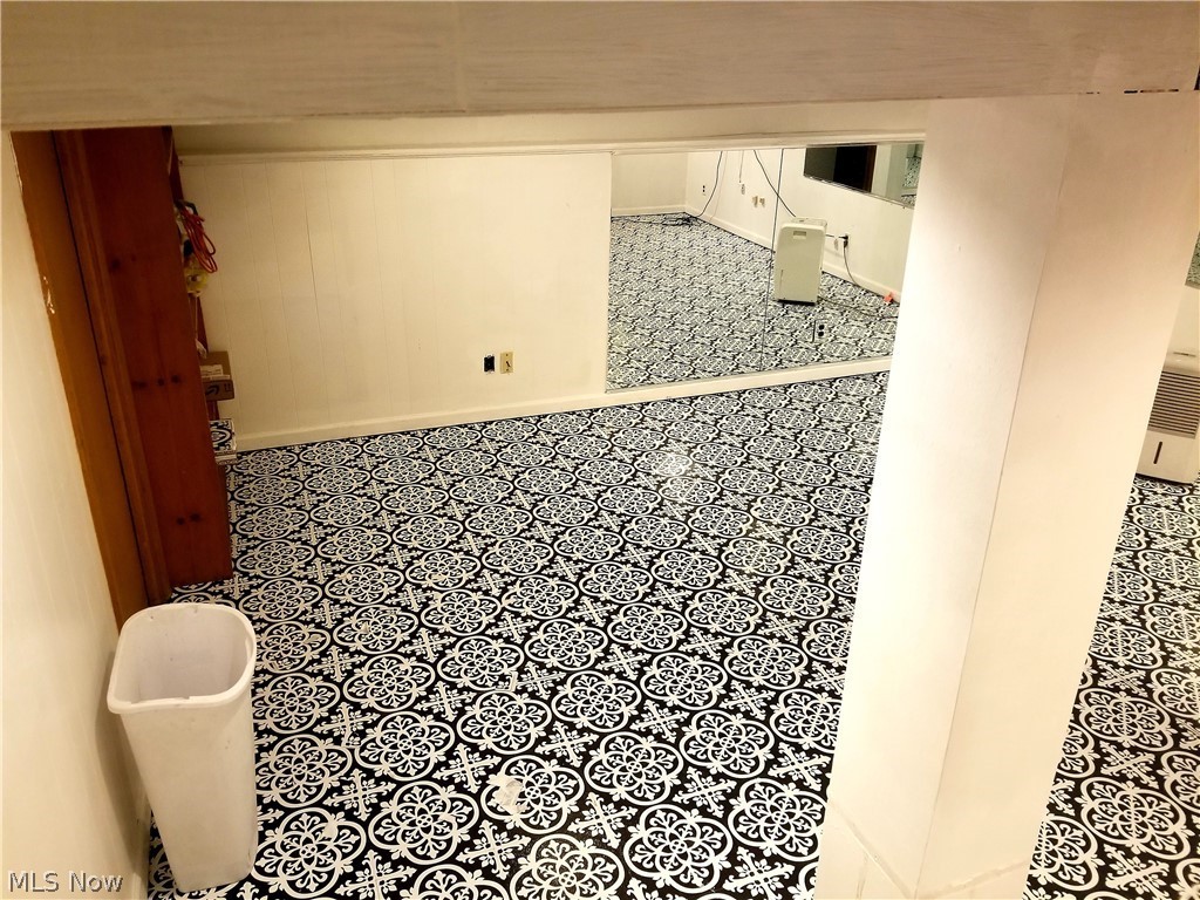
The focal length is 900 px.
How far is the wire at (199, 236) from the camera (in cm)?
368.0
